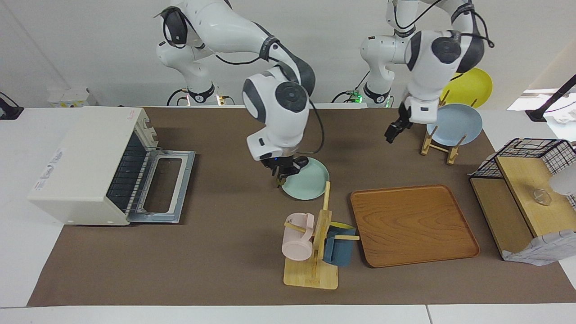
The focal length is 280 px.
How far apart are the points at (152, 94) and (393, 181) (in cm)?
170.1
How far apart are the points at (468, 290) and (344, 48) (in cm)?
140.2
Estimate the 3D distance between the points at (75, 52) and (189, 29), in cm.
133.9
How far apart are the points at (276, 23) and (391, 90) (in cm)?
75.5
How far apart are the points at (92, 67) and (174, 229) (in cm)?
144.5
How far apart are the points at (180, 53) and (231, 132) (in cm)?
36.1
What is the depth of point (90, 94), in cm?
187.8
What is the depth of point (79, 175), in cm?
77.9
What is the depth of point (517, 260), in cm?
85.9
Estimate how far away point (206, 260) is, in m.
0.85
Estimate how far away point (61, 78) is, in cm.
176.9
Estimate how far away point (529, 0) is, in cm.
151.0
